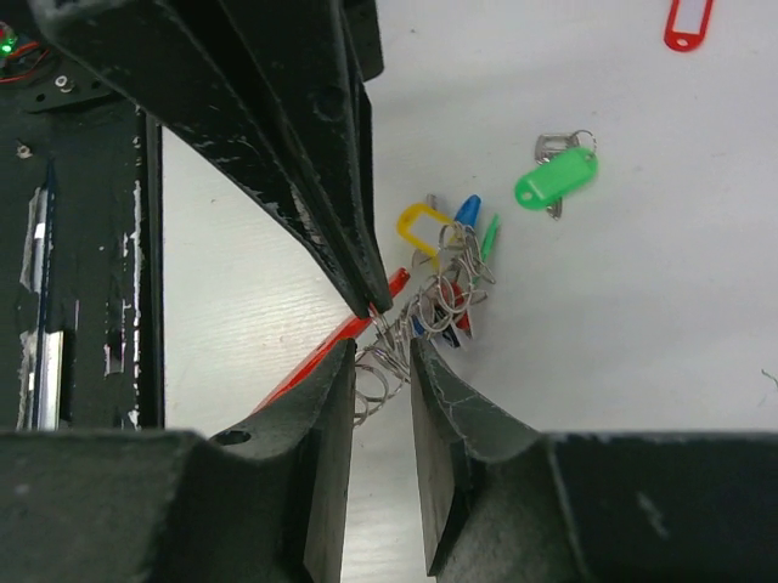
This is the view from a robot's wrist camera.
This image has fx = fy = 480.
1. To get to the yellow tag @ x=419, y=224, must the green tag @ x=565, y=173 move right or left in the picture?
A. right
B. left
B. left
2. The green tag @ x=565, y=173 narrower than 1 cm?
A. Yes
B. No
B. No
